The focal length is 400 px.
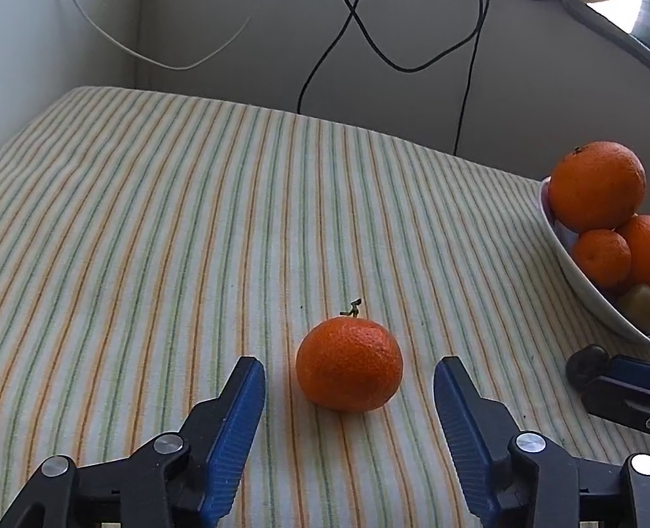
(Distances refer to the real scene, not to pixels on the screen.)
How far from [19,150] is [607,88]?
0.666 m

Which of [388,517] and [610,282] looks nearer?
[388,517]

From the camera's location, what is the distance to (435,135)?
0.502 metres

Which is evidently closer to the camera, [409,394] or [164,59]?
[409,394]

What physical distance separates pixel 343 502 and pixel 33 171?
0.752 feet

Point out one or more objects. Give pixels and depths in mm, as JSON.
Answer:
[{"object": "plum", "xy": [586, 361], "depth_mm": 168}, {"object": "striped cloth", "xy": [95, 253], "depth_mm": 162}, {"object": "small mandarin", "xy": [348, 363], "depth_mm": 127}]

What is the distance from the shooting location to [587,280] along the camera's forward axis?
18.5 centimetres

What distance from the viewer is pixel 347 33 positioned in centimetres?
39.8

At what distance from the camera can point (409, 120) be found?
486 millimetres

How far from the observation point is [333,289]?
0.607 ft

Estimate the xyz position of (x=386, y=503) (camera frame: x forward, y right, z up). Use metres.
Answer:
(0.119, 0.020, -0.082)

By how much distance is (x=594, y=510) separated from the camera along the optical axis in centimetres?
5.7

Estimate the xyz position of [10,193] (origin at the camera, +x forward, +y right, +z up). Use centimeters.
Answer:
(17.0, -17.4, 3.8)

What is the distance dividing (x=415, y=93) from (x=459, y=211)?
27.0 cm

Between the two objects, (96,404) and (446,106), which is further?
(446,106)

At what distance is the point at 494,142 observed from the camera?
0.510 metres

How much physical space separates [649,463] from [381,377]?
0.289 feet

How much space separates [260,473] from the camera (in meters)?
0.119
